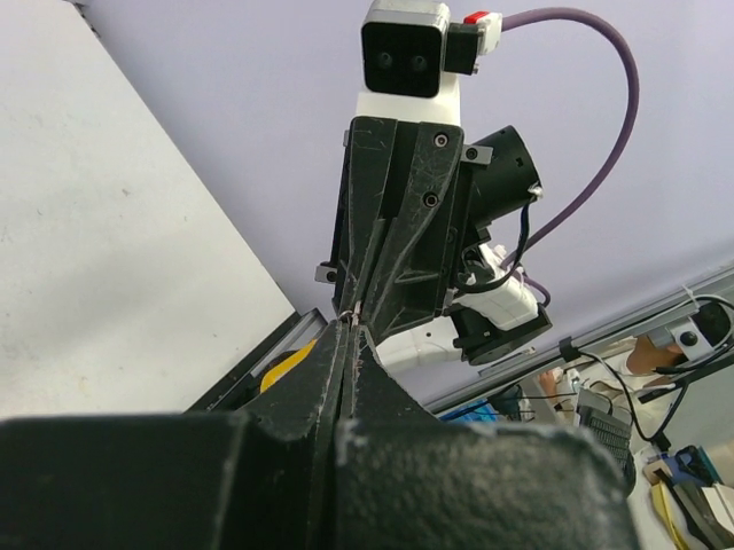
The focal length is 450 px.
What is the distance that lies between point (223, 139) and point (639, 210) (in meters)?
0.733

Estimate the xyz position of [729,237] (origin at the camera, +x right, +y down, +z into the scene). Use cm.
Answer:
(54.6, -6.3, 66.5)

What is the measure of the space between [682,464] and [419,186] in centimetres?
304.2

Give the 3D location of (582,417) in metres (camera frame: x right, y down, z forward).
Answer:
(0.314, 0.199, 0.647)

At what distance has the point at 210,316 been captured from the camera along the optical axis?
0.701 metres

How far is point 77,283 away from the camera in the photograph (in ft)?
1.809

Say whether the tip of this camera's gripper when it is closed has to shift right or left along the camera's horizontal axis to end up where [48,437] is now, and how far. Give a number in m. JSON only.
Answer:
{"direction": "left", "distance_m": 0.019}

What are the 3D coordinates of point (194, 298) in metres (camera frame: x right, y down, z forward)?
(-0.262, 0.028, 0.693)

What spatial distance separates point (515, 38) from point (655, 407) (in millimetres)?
571

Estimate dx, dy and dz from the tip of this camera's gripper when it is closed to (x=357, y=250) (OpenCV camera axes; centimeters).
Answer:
(0.2, -3.0, 4.8)

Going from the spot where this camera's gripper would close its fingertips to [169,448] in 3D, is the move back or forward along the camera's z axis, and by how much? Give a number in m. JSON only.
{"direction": "back", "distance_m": 0.117}

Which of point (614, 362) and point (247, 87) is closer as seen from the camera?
point (614, 362)

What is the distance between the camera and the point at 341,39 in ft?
2.441

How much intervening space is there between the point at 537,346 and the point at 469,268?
1.664 ft

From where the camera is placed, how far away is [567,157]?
0.698 metres

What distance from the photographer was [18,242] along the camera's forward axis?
1.700 ft

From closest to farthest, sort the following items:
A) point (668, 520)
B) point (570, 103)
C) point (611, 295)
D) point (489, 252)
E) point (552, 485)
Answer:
1. point (552, 485)
2. point (489, 252)
3. point (570, 103)
4. point (611, 295)
5. point (668, 520)

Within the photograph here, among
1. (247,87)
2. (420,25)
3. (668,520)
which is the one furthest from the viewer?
(668,520)

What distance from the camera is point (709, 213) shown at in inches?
26.12

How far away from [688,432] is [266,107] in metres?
2.991

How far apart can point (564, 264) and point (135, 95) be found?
81.1 centimetres

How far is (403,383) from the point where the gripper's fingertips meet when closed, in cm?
78.1

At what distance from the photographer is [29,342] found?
1.563 ft

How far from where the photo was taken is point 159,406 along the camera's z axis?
0.561 metres

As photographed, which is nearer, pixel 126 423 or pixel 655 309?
pixel 126 423

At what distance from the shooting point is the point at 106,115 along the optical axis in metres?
0.727

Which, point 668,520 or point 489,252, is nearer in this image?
point 489,252
